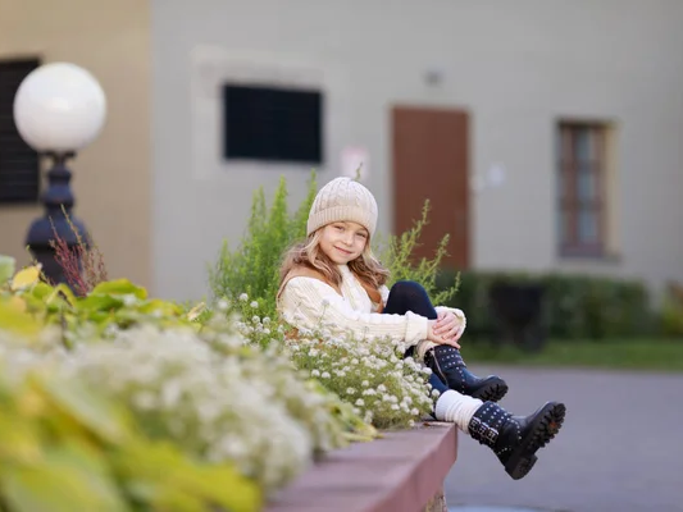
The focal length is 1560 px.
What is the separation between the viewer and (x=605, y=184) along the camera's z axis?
63.9ft

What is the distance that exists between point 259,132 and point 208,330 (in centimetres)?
1320

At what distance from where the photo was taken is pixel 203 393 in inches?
86.2

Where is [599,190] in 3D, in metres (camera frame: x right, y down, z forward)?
(3.22, -0.82, 19.45)

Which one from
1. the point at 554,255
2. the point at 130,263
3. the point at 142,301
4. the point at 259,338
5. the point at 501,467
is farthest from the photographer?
the point at 554,255

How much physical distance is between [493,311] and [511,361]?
1449mm

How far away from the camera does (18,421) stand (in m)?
1.94

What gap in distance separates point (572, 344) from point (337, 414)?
14.1 meters

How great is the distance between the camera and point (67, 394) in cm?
198

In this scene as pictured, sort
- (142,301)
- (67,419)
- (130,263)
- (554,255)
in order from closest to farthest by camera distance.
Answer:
(67,419), (142,301), (130,263), (554,255)

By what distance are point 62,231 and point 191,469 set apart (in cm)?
623

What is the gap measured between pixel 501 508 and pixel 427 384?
6.91 ft

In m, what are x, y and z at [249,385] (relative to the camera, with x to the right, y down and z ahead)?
(-0.14, 0.20, 2.43)

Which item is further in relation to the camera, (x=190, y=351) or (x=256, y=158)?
(x=256, y=158)

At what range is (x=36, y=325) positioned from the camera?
2.51m

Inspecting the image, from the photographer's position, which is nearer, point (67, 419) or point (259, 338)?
point (67, 419)

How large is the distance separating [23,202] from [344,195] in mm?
11991

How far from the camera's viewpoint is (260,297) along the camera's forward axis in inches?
203

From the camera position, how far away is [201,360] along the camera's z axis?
2315 mm

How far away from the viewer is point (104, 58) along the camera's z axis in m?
15.9

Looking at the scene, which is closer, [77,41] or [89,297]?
[89,297]

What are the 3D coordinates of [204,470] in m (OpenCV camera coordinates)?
(-0.18, 0.28, 2.03)

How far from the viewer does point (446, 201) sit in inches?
694
